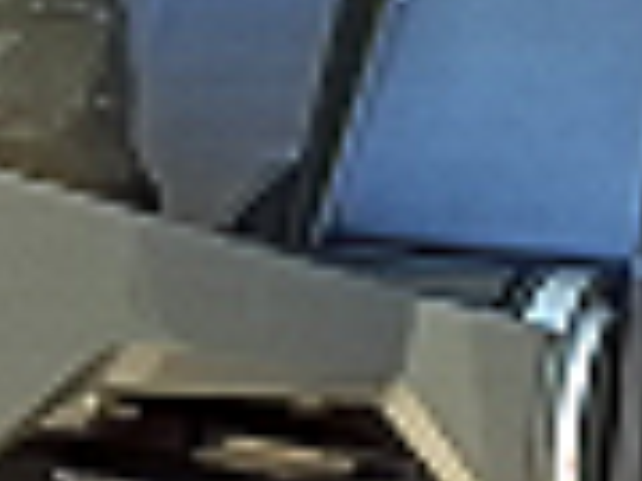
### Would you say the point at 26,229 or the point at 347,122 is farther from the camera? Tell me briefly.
The farther one is the point at 347,122.

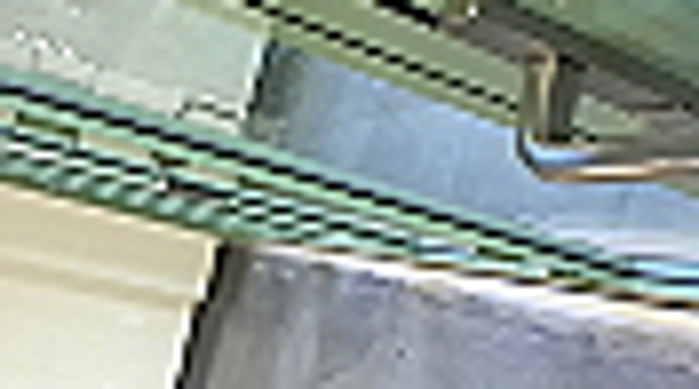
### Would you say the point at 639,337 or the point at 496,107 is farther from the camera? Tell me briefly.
The farther one is the point at 639,337.

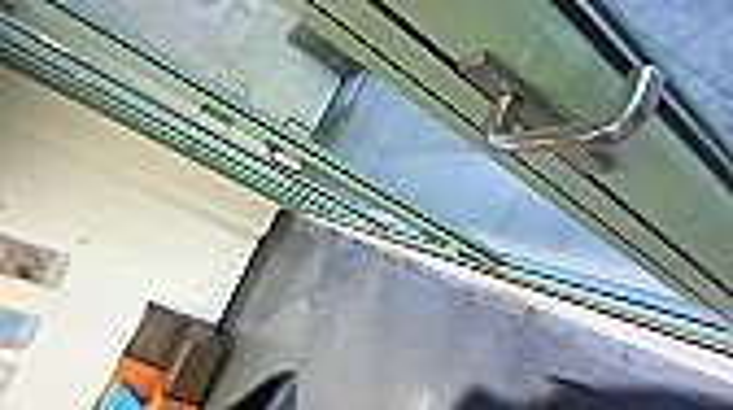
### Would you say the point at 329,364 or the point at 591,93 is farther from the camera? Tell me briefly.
The farther one is the point at 329,364.

